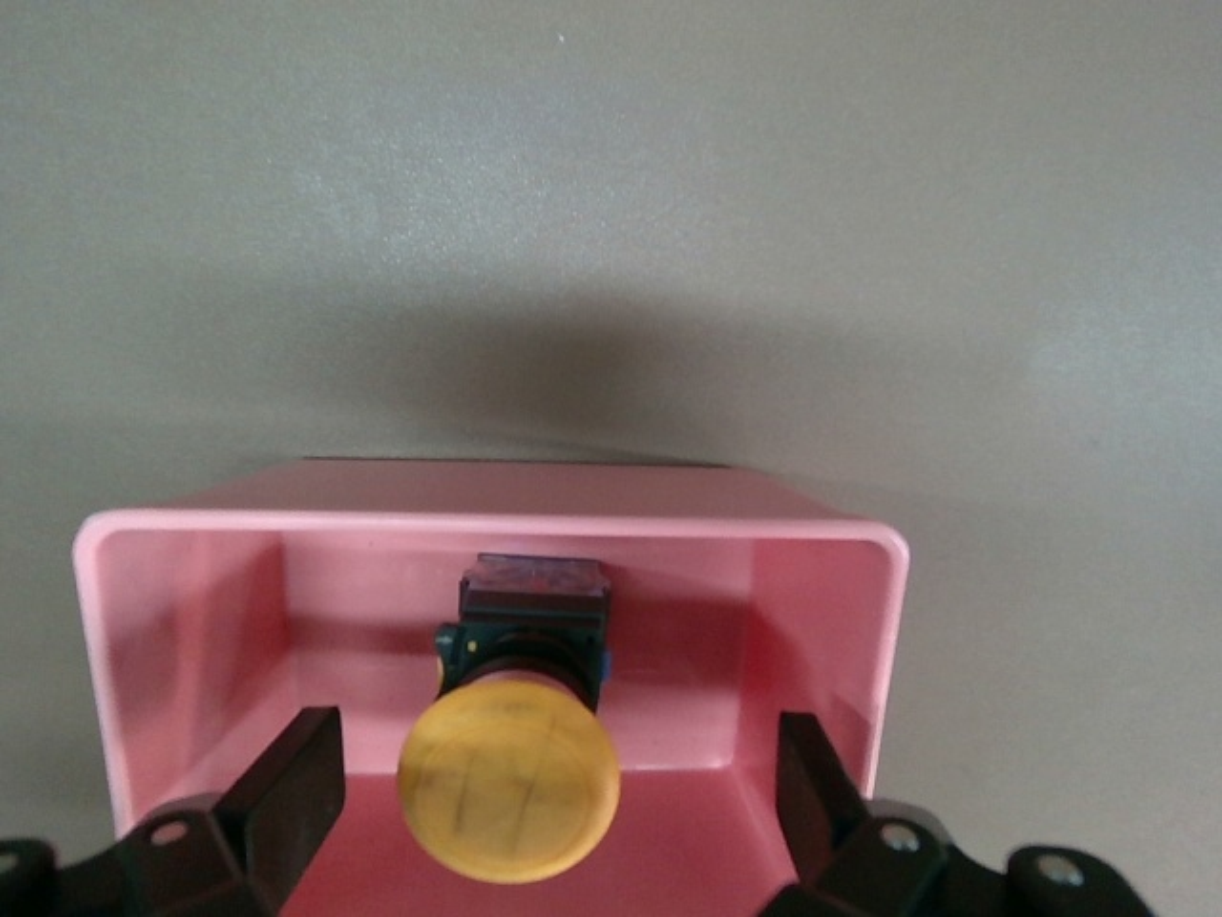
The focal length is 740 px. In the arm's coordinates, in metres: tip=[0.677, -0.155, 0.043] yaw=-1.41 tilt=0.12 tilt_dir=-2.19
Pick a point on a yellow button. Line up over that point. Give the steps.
Yellow button: pixel (506, 765)
Where the gripper would land: (567, 730)
Offset right in the image ≈ -0.010 m
Offset up in the image ≈ 0.017 m, ignoring height (the point only appears below the landing spot because of the viewpoint)
Image right, in the arm's axes = (cos(yaw), sin(yaw)) = (cos(-1.41), sin(-1.41)) = (0.160, -0.987)
Image up, in the arm's axes = (-sin(yaw), cos(yaw)) = (0.987, 0.160)
Move = offset right × image right + offset up × image up = -0.010 × (0.160, -0.987) + 0.017 × (0.987, 0.160) = (0.015, 0.013) m
Target = tip + move = (0.677, -0.155) + (0.015, 0.013) = (0.692, -0.142) m
Distance to move = √(0.015² + 0.013²) = 0.01985 m
Lined up before the move (within 0.02 m)? 0.01985 < 0.02, so yes
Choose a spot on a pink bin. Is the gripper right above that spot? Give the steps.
Pink bin: pixel (281, 591)
Where the gripper would land: (567, 730)
Offset right in the image ≈ -0.073 m
Offset up in the image ≈ 0.020 m
Image right, in the arm's axes = (cos(yaw), sin(yaw)) = (cos(-1.41), sin(-1.41)) = (0.160, -0.987)
Image up, in the arm's axes = (-sin(yaw), cos(yaw)) = (0.987, 0.160)
Move = offset right × image right + offset up × image up = -0.073 × (0.160, -0.987) + 0.020 × (0.987, 0.160) = (0.008, 0.075) m
Target = tip + move = (0.677, -0.155) + (0.008, 0.075) = (0.685, -0.080) m
Distance to move = √(0.008² + 0.075²) = 0.075 m
Lined up (within 0.02 m)? 0.075 ≥ 0.02, so no
